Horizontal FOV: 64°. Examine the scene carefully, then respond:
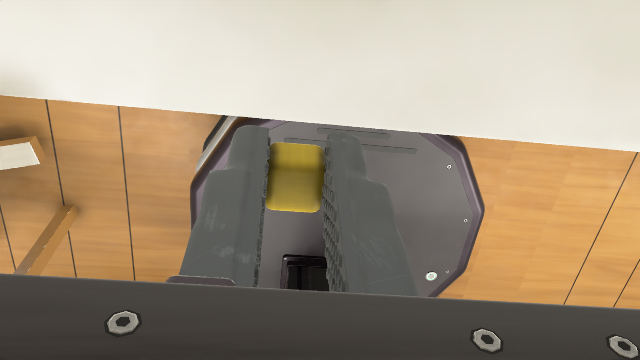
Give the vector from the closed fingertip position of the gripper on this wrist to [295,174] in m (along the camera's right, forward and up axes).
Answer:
(0.000, -0.012, -0.006)

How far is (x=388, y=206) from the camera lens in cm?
12.5

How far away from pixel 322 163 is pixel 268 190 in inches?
0.72

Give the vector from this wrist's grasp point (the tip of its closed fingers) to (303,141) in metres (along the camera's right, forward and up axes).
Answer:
(-0.018, 0.635, 0.053)

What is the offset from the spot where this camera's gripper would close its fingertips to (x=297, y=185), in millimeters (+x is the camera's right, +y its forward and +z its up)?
(1, -10, -9)

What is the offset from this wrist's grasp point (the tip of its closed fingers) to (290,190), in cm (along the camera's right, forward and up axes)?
(-0.1, -0.9, -1.0)

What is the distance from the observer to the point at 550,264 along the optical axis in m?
1.293

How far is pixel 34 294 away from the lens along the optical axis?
0.233 ft

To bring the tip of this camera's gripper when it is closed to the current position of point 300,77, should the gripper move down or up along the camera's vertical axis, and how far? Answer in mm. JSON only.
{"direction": "up", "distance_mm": 36}

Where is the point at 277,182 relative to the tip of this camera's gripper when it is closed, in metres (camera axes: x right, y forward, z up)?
(-0.005, -0.010, -0.008)

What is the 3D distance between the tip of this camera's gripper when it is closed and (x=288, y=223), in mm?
722

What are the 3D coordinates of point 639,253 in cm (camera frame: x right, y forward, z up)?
(80.2, 128.5, -18.5)

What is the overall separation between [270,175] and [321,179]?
0.015 m

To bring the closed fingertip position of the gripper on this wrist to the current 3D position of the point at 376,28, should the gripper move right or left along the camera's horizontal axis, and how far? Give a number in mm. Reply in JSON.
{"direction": "right", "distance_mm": 31}

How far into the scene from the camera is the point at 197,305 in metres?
0.073

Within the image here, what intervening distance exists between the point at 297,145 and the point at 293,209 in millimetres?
20

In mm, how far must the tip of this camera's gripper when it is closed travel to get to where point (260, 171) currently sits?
32

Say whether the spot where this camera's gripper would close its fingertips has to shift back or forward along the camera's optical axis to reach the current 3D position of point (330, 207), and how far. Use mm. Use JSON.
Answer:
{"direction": "back", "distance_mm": 31}

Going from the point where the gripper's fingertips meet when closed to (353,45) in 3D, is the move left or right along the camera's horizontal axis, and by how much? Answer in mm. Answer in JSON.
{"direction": "right", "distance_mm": 21}

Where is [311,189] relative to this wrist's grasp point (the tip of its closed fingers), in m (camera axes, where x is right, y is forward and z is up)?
(0.005, -0.009, -0.010)
